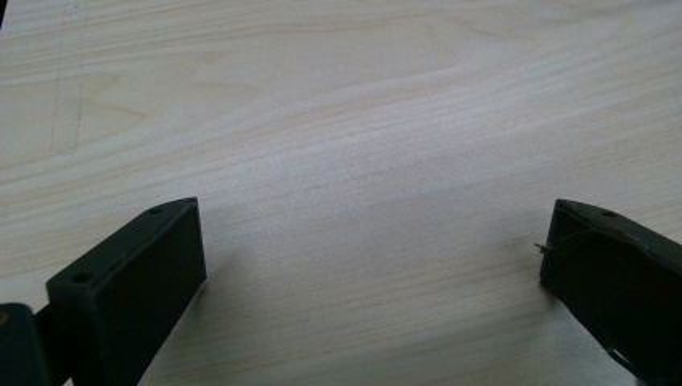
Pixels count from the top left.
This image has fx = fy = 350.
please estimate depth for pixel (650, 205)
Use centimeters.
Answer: Roughly 10.7 centimeters from the viewpoint.
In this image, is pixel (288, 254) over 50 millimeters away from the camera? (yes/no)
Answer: Yes
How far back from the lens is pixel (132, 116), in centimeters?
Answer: Around 12.6 centimeters.
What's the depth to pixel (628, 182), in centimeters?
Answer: It's 11.0 centimeters away.
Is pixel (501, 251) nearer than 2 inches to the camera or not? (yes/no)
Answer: No
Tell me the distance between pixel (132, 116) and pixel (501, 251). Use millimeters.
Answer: approx 133 millimeters
